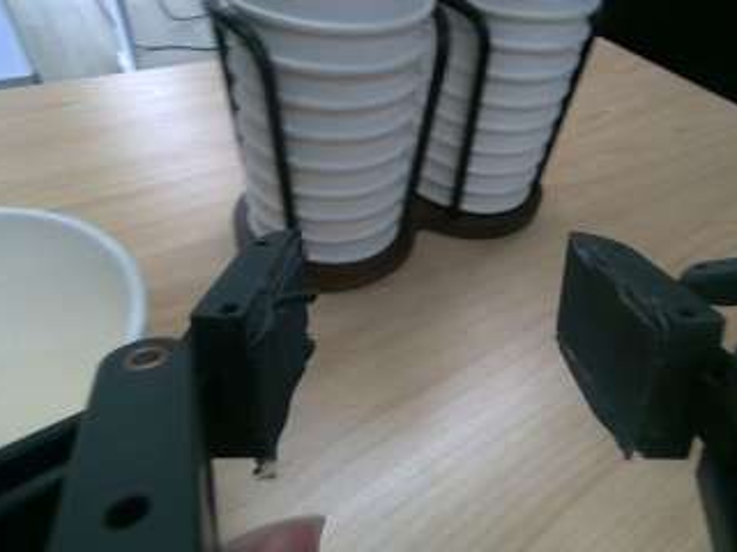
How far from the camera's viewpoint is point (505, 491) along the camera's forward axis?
7.82 inches

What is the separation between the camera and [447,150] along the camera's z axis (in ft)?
0.910

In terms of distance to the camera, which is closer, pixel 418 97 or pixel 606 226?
pixel 418 97

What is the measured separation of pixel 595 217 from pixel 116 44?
1932mm

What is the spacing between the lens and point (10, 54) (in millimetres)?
1539

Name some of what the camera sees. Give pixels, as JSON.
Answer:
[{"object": "cup", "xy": [8, 311]}]

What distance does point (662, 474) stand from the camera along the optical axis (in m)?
0.206

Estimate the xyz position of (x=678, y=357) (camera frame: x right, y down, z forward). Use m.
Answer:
(0.046, 0.012, 0.071)

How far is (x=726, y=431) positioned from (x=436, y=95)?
19.1 cm

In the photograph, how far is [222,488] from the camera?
0.637 feet

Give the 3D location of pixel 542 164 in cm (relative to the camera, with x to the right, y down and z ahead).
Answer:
(11.2, -7.2, 31.3)

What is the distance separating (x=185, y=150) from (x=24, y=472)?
1.035ft

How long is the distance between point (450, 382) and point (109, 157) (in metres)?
0.265

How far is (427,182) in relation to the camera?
0.300 metres

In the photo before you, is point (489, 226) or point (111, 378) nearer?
point (111, 378)

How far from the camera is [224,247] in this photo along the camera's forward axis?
286mm

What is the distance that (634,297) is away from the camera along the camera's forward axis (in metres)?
0.079

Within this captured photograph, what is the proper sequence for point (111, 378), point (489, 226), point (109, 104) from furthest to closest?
1. point (109, 104)
2. point (489, 226)
3. point (111, 378)
